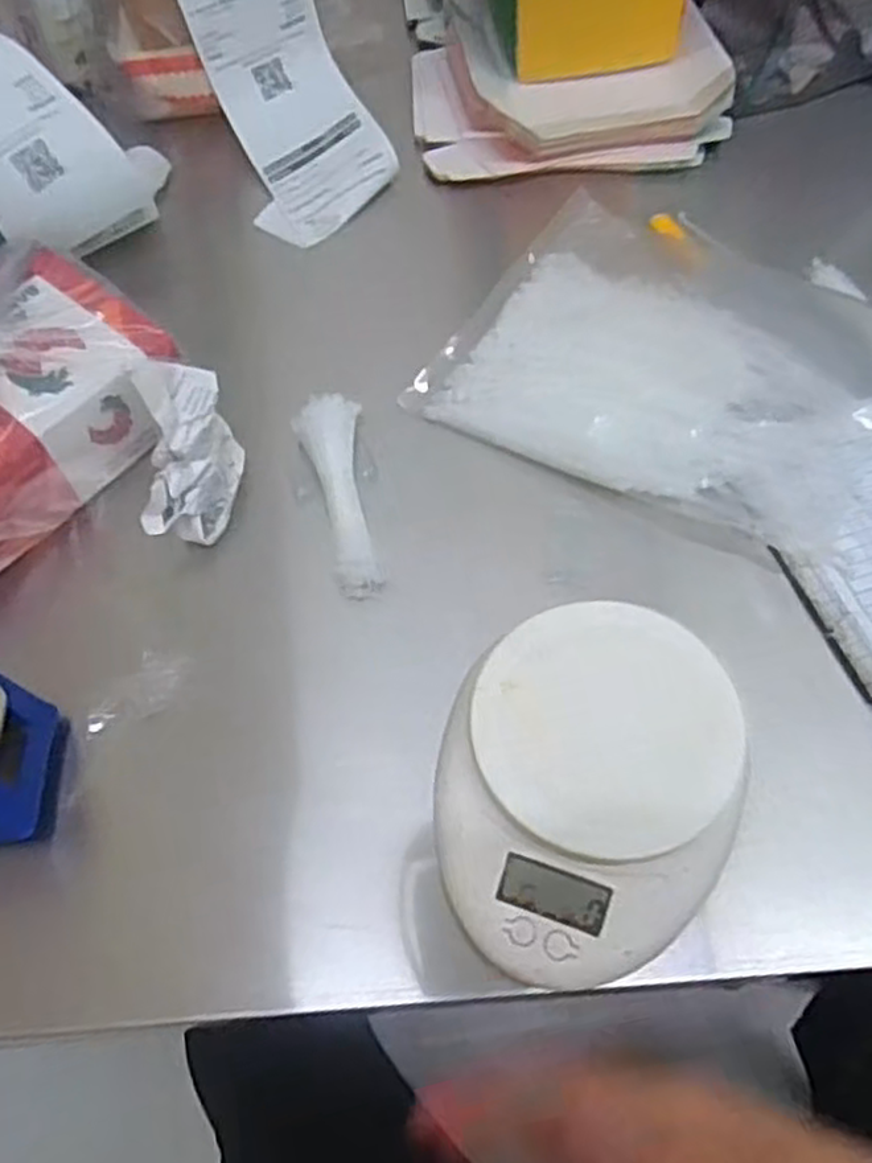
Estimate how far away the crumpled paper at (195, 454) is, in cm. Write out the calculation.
Edge pixels: (185, 364), (196, 545)
Physical span ≈ 8.6 cm
Span in pixels = √((196 − 185)² + (545 − 364)²) = 181 px
Focal length ≈ 890 px
Distance = focal length × physical span / span in pixels = 890 × 8.6 / 181 = 42.3 cm
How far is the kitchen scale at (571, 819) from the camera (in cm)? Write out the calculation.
Edge pixels: (589, 600), (589, 990)
Physical span ≈ 15.5 cm
Span in pixels = 990 − 600 = 390 px
Distance = focal length × physical span / span in pixels = 890 × 15.5 / 390 = 35.4 cm
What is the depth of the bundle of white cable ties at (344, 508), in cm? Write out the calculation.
Edge pixels: (324, 394), (352, 598)
Physical span ≈ 10.0 cm
Span in pixels = √((352 − 324)² + (598 − 394)²) = 206 px
Distance = focal length × physical span / span in pixels = 890 × 10.0 / 206 = 43.2 cm
